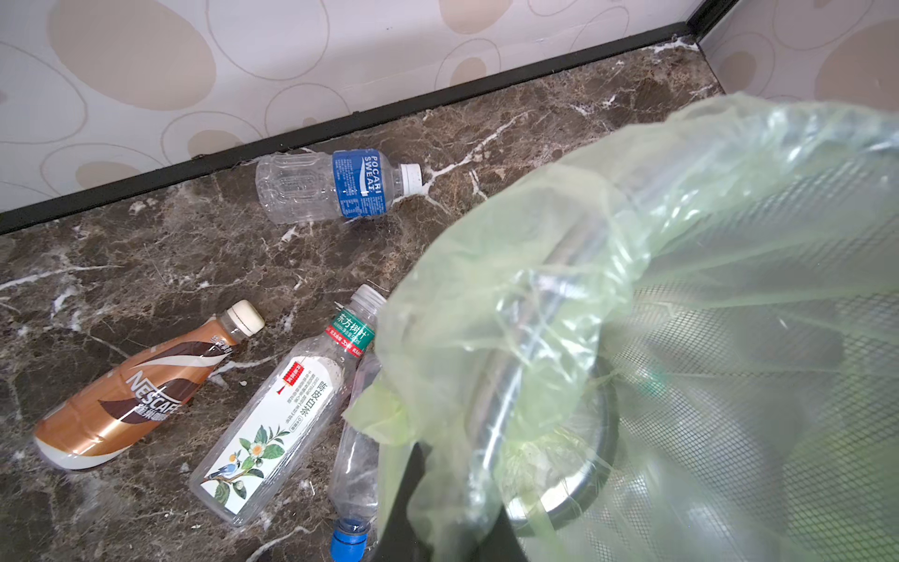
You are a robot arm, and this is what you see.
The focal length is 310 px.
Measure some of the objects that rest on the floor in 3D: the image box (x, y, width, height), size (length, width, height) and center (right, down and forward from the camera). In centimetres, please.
clear bottle blue label: [332, 149, 55, 69], [5.3, 4.6, 6.5], [-9.3, -8.9, 33.8] cm

